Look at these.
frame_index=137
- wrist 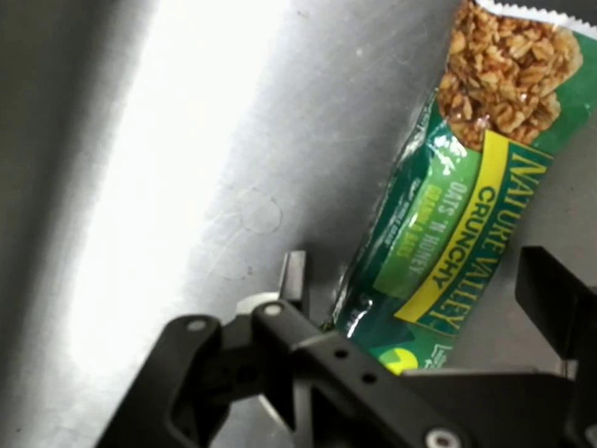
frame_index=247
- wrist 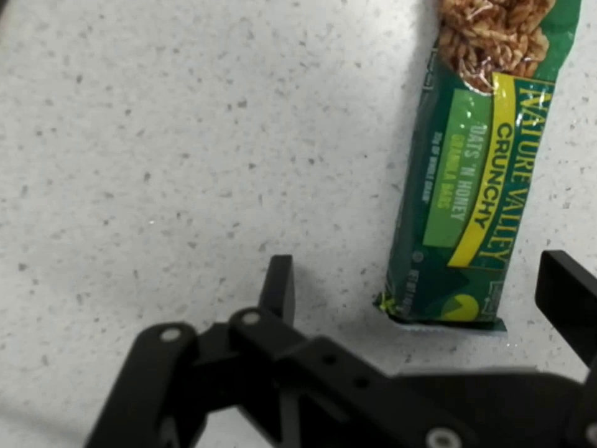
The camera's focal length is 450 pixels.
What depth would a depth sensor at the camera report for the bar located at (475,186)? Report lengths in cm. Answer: 15.0 cm
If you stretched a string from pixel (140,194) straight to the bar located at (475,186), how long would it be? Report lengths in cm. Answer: 11.6 cm
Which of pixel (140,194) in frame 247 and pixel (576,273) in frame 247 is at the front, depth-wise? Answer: pixel (576,273) in frame 247
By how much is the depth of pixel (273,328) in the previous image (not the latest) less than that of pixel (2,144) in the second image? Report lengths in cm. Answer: 4.7 cm
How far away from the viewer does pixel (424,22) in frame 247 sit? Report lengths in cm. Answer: 15.4 cm
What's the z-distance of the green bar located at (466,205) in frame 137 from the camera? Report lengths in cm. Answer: 13.5 cm
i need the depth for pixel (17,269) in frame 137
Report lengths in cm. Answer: 17.4 cm
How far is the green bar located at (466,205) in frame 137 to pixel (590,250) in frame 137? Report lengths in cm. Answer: 6.5 cm
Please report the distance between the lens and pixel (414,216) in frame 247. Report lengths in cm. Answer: 15.7 cm
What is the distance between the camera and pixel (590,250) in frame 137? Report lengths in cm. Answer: 16.2 cm
